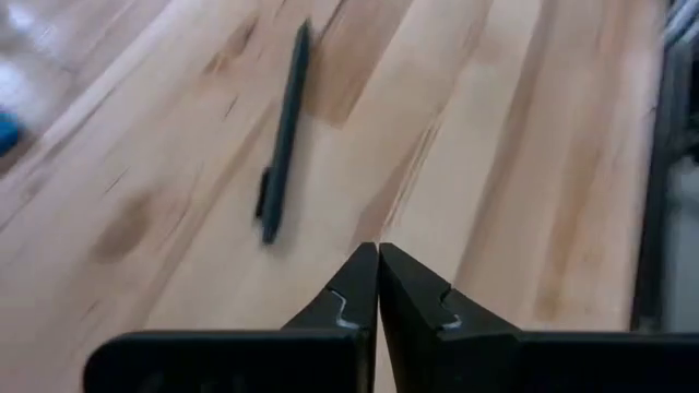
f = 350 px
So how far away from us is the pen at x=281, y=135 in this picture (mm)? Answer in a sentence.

The distance between the lens and the pen at x=281, y=135 is 190 mm.

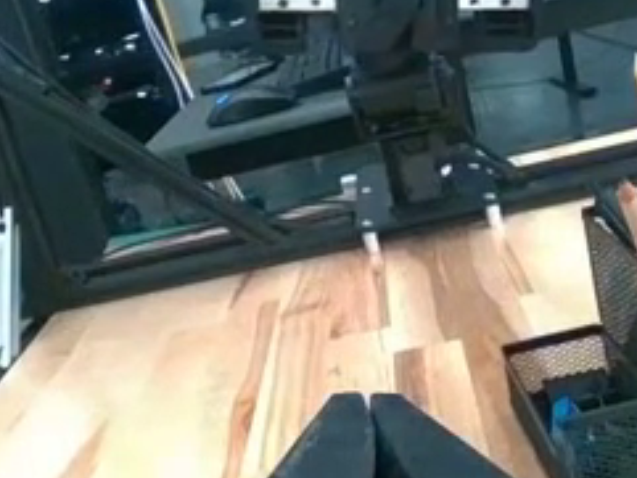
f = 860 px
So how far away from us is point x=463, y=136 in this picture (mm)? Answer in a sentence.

The distance between the lens and point x=463, y=136 is 772 mm.

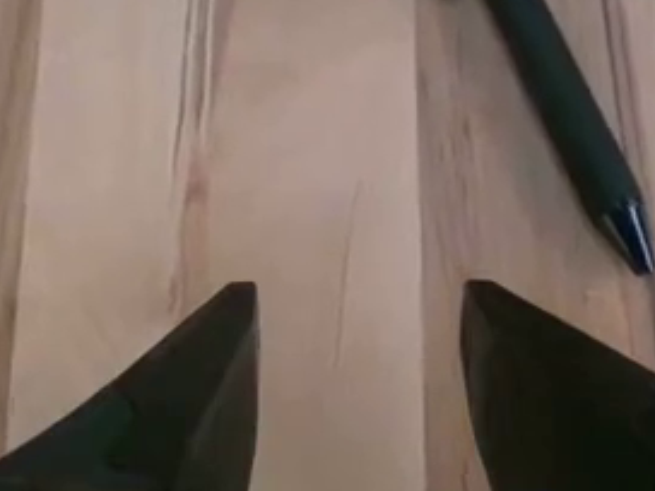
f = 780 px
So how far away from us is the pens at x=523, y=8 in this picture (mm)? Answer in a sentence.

The distance between the lens and the pens at x=523, y=8 is 143 mm.

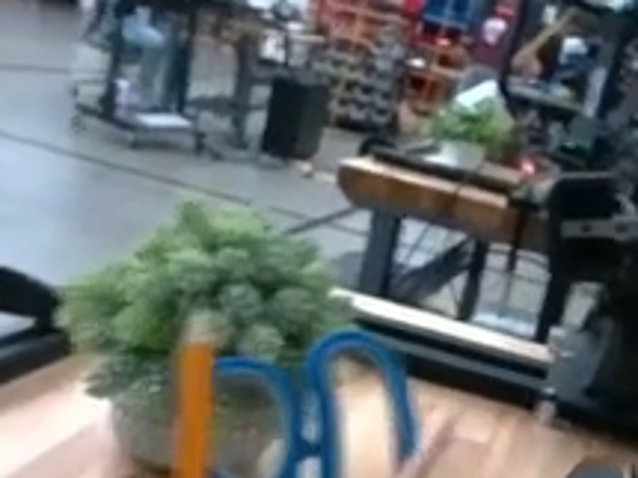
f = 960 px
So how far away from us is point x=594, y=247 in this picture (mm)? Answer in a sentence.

The distance between the lens and point x=594, y=247 is 578 mm.

